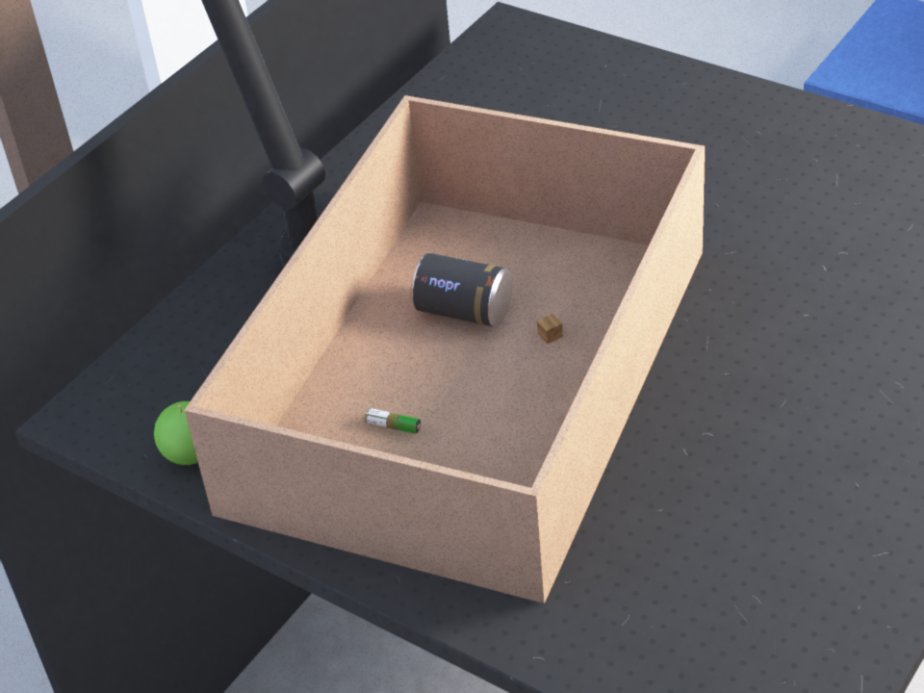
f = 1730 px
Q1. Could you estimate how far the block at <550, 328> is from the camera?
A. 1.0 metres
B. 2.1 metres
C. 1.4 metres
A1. B.

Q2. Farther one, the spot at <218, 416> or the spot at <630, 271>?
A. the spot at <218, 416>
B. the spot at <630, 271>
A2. B.

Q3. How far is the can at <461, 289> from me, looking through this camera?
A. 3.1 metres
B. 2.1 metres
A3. B.

